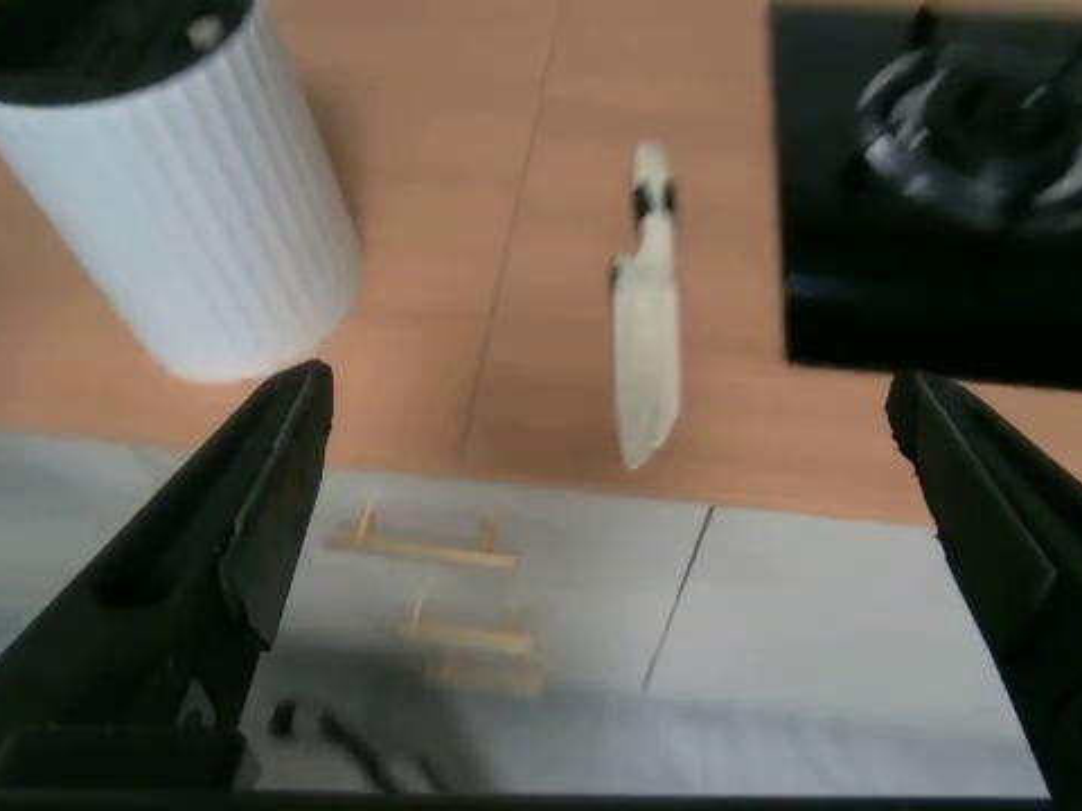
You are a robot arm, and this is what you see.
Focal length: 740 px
<question>Jaw opening for the knife seen at column 648, row 339?
[a] 4.3 cm
[b] 2.2 cm</question>
<answer>[a] 4.3 cm</answer>
<question>Estimate the camera's range to the knife seen at column 648, row 339.
[a] 25.9 cm
[b] 47.3 cm</question>
<answer>[b] 47.3 cm</answer>
<question>What's the spatial distance between the knife seen at column 648, row 339 and the holder seen at column 183, row 192?
[a] 41.4 cm
[b] 11.8 cm
[c] 18.0 cm
[d] 27.3 cm</question>
<answer>[d] 27.3 cm</answer>
